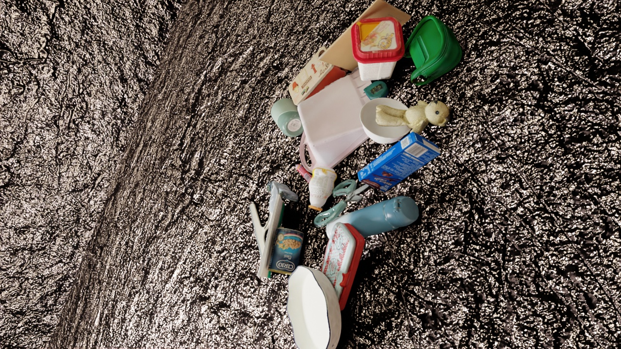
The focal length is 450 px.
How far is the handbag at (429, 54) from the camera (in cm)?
97.3
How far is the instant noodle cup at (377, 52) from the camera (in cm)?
104.9
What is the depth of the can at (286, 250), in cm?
114.0
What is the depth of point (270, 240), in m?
1.169
